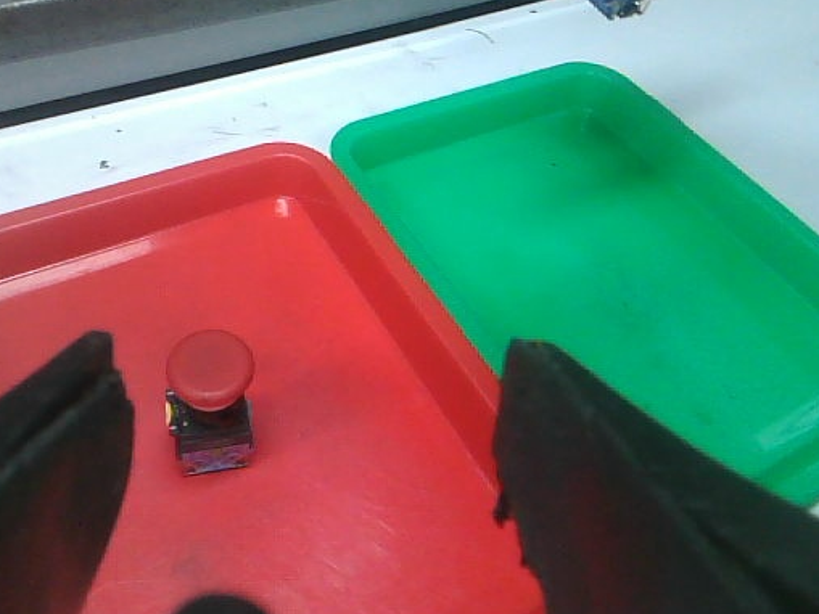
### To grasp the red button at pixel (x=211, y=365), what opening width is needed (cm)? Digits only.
3.6

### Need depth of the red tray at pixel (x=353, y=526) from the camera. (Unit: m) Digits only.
0.376

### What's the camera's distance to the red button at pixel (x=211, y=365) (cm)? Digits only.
34.2

